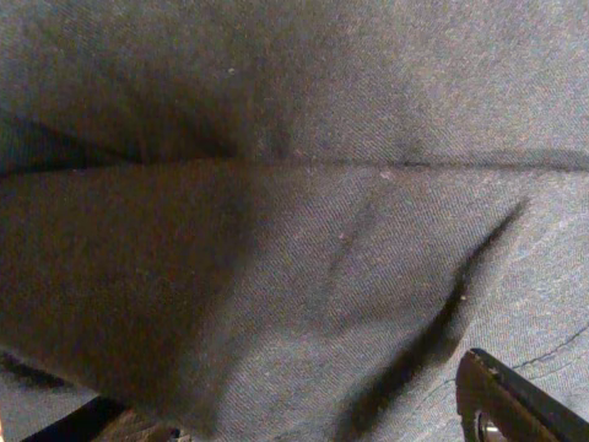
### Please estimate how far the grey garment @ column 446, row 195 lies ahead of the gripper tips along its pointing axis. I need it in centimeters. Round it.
2 centimeters

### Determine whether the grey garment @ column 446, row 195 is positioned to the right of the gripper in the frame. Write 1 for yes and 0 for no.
1

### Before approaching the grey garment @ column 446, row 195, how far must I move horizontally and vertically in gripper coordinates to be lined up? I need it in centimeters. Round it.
right by 3 centimeters, up by 4 centimeters

